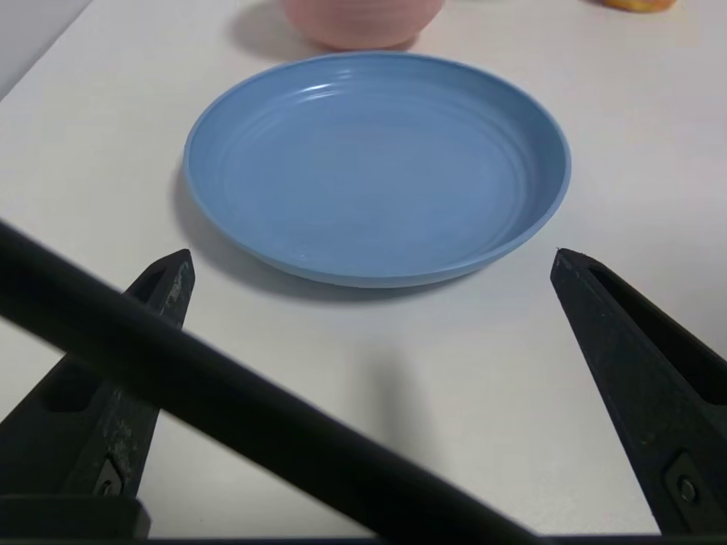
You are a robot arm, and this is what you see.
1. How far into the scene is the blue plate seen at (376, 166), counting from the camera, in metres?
0.286 metres
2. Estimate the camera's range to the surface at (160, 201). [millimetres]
271 millimetres
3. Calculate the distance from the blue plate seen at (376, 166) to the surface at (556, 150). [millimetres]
97 millimetres
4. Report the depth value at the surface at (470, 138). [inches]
11.9 inches
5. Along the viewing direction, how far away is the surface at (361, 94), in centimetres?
33.1 centimetres
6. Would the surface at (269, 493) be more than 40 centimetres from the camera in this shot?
no
